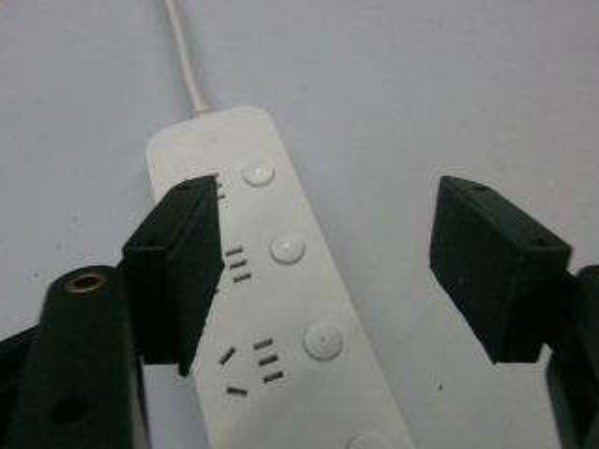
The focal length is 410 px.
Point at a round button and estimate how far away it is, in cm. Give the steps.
Pixel: (322, 337)
Endpoints: (323, 322), (323, 360)
Apparent size = 360 - 322 = 38 px
Physical size: about 1.4 cm
Depth = focal length * physical size / apparent size = 410 * 1.4 / 38 = 15.1 cm
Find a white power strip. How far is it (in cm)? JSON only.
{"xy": [292, 388], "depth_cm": 15.1}
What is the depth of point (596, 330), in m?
0.064
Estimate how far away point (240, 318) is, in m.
0.164
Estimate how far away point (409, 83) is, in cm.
26.8
